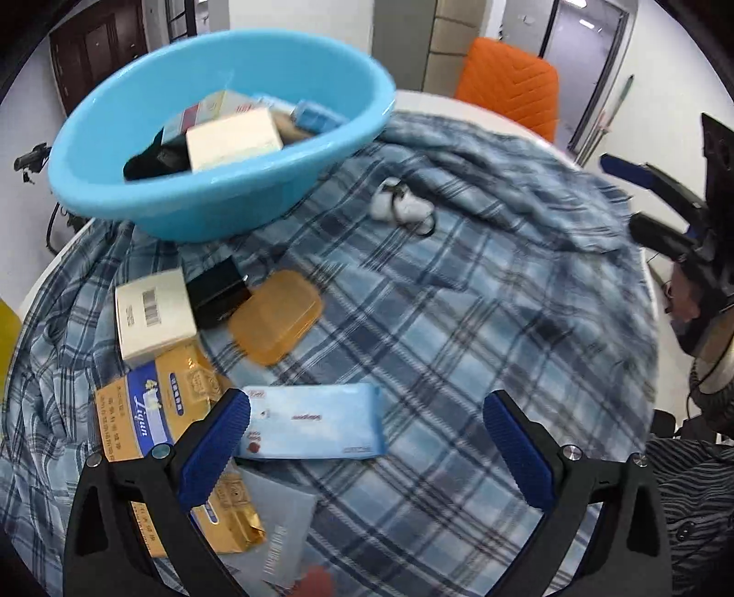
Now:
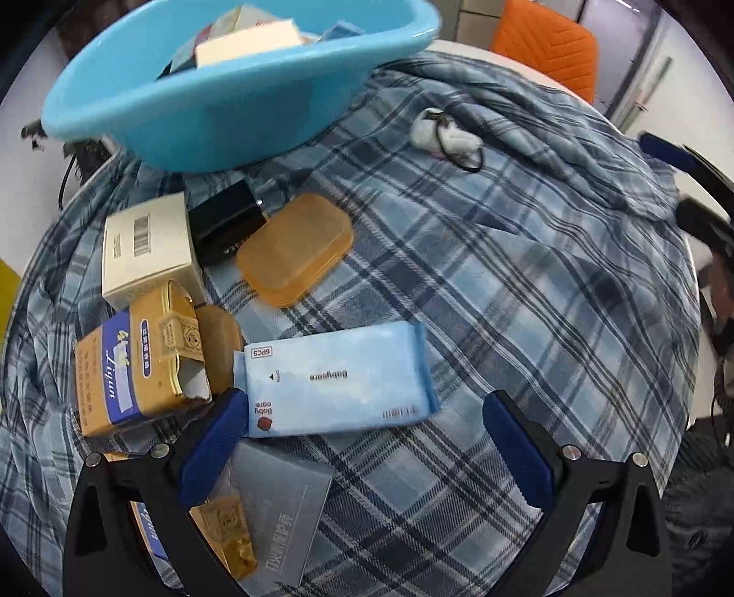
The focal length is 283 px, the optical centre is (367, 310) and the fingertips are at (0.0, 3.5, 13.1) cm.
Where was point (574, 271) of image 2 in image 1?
[514, 318]
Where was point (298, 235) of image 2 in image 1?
[278, 306]
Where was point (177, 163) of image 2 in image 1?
[172, 235]
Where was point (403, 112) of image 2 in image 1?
[365, 182]
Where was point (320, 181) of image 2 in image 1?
[293, 258]
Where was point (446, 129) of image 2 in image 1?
[401, 200]
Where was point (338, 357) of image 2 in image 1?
[314, 404]
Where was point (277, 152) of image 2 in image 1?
[256, 225]
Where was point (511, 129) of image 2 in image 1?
[461, 190]
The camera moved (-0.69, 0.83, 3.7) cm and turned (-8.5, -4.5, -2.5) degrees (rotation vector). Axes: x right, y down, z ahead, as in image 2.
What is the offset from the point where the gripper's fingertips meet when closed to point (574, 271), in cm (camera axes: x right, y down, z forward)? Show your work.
In image 1: (514, 318)
Lens distortion: too large to triangulate
Estimated depth: about 14.1 cm
Right of the camera: about 13.0 cm
Down from the camera: about -2.4 cm
From the fingertips = (right, down, depth) - fingertips = (13.0, -2.4, 14.1) - (0.0, 3.5, 13.1) = (13.0, -5.9, 1.0) cm
Would the fingertips close on that exact spot? no
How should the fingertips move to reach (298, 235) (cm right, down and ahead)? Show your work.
In image 1: (278, 306)
Lens distortion: too large to triangulate
Estimated depth: about 13.7 cm
Right of the camera: about -3.5 cm
Down from the camera: about -3.8 cm
From the fingertips = (right, down, depth) - fingertips = (-3.5, -3.8, 13.7) - (0.0, 3.5, 13.1) = (-3.5, -7.3, 0.6) cm
Would the fingertips close on that exact spot? no
